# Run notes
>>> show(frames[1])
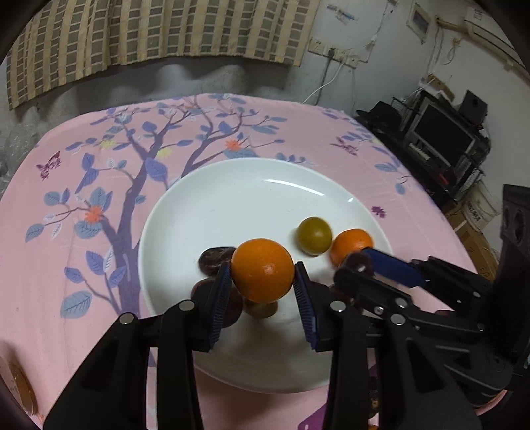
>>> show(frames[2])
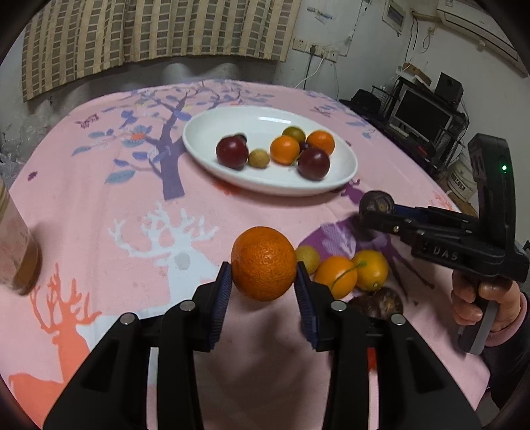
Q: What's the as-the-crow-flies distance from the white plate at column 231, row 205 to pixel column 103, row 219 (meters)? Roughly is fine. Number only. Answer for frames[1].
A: 0.16
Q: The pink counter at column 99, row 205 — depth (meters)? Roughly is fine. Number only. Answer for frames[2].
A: 0.17
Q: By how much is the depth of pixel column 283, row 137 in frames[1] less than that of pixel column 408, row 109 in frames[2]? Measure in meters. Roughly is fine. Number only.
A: 0.69
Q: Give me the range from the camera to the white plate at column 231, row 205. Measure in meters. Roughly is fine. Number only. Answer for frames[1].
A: 0.23
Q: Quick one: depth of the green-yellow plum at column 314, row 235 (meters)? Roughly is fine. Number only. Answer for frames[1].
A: 0.19
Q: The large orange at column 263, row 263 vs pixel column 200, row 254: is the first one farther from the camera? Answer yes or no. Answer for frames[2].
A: No
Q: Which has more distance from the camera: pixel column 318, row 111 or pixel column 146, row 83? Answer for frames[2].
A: pixel column 146, row 83
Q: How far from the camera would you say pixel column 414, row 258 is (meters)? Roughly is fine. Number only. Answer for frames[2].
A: 0.21
